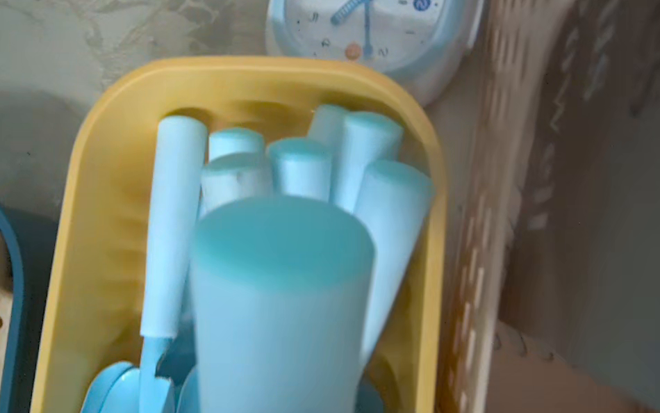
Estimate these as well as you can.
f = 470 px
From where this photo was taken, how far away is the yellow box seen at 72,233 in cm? 20.1 centimeters
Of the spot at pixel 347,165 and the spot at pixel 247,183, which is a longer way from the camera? The spot at pixel 347,165
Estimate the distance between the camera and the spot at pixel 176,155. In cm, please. 22.8 centimeters
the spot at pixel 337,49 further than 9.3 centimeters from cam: Yes
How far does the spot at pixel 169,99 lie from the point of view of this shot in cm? 22.3 centimeters
